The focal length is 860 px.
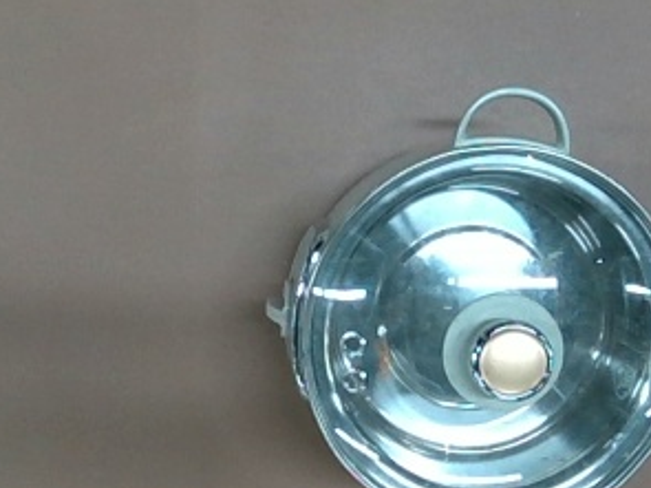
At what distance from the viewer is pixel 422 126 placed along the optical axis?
2.104ft

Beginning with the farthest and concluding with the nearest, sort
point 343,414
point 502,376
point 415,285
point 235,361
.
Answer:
point 235,361 > point 415,285 > point 343,414 > point 502,376

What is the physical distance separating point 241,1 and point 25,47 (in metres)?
0.163

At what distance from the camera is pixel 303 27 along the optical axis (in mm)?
637

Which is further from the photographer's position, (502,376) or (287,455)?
(287,455)

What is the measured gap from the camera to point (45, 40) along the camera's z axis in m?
0.640

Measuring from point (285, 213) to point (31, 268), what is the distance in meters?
0.197

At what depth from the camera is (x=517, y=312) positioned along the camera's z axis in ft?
1.591

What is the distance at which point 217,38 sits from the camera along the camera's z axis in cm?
63.8

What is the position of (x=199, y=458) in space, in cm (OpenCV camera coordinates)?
(-9.7, 16.7, 66.0)

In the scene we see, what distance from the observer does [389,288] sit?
0.612 meters

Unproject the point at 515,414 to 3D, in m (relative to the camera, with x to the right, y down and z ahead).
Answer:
(0.132, 0.119, 0.587)

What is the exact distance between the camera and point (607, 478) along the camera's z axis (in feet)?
1.783

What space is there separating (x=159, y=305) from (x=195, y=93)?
0.529 feet

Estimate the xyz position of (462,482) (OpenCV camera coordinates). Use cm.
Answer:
(9.0, 15.6, 55.0)

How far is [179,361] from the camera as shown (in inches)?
25.79

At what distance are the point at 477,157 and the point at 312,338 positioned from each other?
151mm

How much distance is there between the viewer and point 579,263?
23.53 inches

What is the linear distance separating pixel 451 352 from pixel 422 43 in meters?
0.258

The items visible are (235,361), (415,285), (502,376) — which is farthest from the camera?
(235,361)

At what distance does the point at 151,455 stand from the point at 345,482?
152mm

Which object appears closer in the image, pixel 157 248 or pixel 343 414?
pixel 343 414
